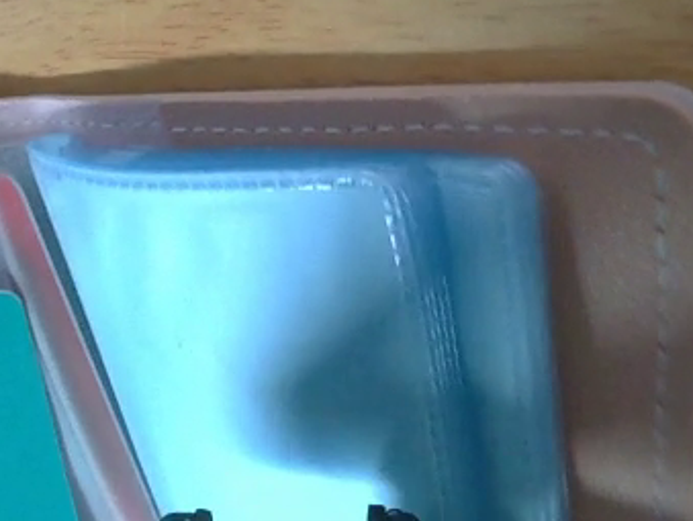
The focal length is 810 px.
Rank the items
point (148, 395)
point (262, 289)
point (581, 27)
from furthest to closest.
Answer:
point (148, 395)
point (262, 289)
point (581, 27)

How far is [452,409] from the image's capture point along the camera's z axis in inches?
3.36

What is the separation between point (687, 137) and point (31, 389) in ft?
0.329

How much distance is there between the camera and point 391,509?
0.093 metres

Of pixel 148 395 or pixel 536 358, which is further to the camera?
pixel 148 395

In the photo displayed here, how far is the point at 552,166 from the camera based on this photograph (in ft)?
0.248

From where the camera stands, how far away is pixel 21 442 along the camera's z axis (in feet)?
0.414

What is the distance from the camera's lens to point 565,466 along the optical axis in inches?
3.53

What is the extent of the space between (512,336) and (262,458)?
0.042 meters

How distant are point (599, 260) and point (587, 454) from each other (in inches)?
0.95

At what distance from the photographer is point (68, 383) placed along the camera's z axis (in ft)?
0.430

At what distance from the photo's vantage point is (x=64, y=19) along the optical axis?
0.101 meters

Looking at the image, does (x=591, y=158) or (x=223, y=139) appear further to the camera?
(x=223, y=139)

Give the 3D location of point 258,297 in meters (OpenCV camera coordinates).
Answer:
(-0.010, 0.004, 0.090)

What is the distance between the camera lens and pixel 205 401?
106 mm

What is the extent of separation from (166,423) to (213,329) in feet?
0.082

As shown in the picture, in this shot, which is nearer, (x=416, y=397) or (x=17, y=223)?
(x=416, y=397)

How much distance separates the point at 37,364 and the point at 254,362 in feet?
0.159

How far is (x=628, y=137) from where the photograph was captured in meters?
0.070

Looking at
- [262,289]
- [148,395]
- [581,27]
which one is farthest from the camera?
[148,395]

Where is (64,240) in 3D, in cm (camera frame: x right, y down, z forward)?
(-3.9, -0.3, 10.8)

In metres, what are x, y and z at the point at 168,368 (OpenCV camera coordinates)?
(-0.024, 0.015, 0.106)
